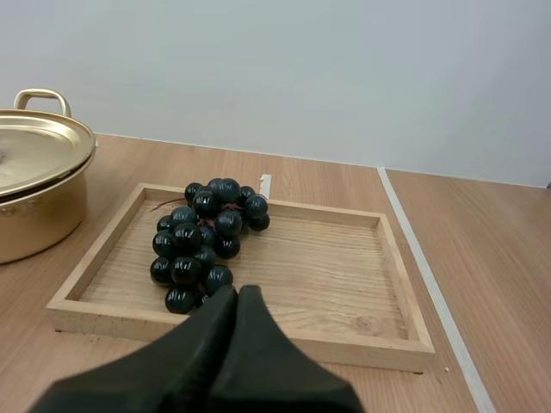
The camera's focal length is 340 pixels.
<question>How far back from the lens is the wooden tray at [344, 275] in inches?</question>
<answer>11.6 in.</answer>
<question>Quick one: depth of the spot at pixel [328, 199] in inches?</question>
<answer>16.0 in.</answer>
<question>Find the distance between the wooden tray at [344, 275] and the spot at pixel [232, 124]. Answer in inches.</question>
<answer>10.7 in.</answer>
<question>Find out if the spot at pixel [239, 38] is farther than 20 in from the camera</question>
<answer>No.</answer>
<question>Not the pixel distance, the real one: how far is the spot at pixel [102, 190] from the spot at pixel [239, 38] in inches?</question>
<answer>9.4 in.</answer>
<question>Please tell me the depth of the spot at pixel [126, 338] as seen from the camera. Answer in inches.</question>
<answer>9.1 in.</answer>
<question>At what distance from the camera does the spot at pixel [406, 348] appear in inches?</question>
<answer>8.8 in.</answer>
